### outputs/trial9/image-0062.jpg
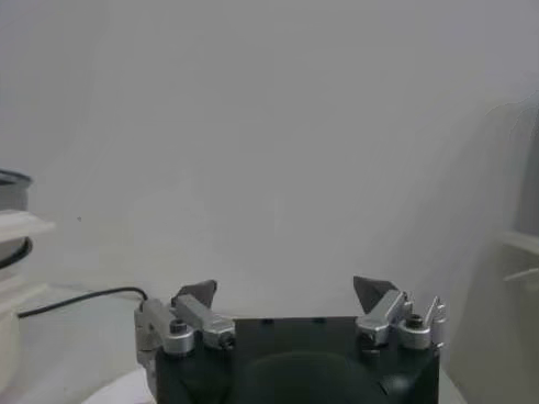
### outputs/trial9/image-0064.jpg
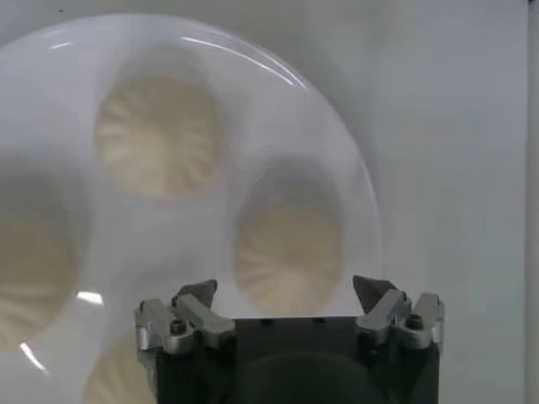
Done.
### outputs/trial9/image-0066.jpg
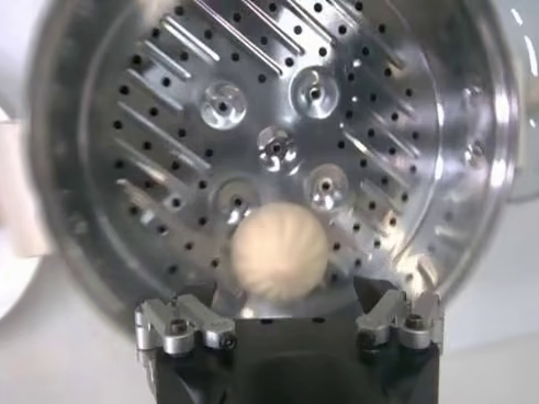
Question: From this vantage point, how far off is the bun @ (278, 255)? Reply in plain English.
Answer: By my estimate, the bun @ (278, 255) is 0.252m from the camera.

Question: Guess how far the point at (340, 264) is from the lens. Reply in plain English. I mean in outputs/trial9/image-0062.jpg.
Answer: The point at (340, 264) is at a depth of 0.606m.

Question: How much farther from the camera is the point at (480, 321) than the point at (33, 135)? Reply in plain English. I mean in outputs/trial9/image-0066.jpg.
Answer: The point at (480, 321) is farther from the camera than the point at (33, 135) by 0.325m.

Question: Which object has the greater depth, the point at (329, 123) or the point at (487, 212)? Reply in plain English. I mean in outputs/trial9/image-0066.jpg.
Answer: For the point at (329, 123) versus the point at (487, 212), the deeper object is the point at (329, 123).

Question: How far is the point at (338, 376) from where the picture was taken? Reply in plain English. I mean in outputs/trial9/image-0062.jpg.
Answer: The camera is separated from the point at (338, 376) by 0.125m.

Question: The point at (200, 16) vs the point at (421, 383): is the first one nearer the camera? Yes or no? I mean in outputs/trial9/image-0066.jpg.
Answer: no

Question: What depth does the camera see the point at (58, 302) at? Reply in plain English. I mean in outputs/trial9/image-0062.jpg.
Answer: Measured from the camera, the point at (58, 302) is 0.598m away.

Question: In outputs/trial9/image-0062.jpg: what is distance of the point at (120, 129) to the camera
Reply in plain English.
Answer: The depth of the point at (120, 129) is 0.593m.

